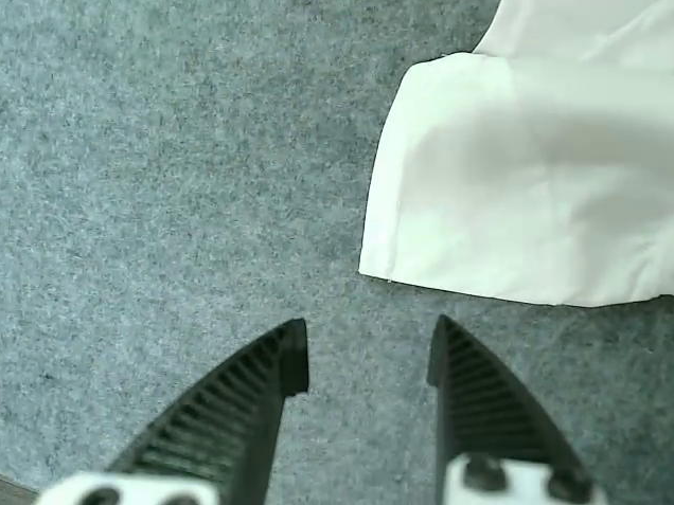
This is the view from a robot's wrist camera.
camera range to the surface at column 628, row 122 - 8 in
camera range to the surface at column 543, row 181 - 8 in
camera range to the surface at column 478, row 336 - 9 in
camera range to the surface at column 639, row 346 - 9 in
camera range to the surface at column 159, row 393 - 10 in
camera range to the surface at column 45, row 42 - 8 in
